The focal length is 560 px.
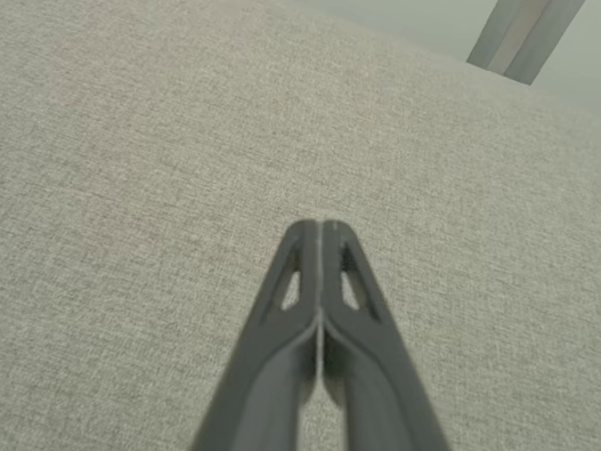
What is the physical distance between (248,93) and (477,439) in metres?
0.20

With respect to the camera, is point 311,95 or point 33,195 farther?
point 311,95

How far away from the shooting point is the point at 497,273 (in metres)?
0.25

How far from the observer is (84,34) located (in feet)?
0.98

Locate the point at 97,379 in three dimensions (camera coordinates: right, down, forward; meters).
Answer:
(-0.063, 0.048, 0.175)

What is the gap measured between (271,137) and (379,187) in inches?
2.32

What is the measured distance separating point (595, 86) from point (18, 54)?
0.73m

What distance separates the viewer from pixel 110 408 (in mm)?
170

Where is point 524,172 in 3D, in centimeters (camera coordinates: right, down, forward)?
(13.0, -3.1, 31.9)

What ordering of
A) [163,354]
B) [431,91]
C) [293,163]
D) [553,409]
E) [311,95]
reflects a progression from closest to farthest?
1. [163,354]
2. [553,409]
3. [293,163]
4. [311,95]
5. [431,91]

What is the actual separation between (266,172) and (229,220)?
37mm

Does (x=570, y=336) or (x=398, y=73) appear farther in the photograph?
(x=398, y=73)

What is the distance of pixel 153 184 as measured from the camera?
0.762 feet

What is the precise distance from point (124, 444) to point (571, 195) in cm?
26.9

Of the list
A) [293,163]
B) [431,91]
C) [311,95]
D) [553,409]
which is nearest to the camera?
[553,409]

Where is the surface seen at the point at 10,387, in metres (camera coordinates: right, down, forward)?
(-0.087, 0.049, 0.167)

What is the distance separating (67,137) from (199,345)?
0.11m

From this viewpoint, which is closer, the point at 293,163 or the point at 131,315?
the point at 131,315

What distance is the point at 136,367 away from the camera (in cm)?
18.0

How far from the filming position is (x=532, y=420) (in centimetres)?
20.4

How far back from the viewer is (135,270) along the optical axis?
20.3 cm

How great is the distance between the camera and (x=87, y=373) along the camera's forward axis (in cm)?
17.5

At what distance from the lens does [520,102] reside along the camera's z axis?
40.4 cm
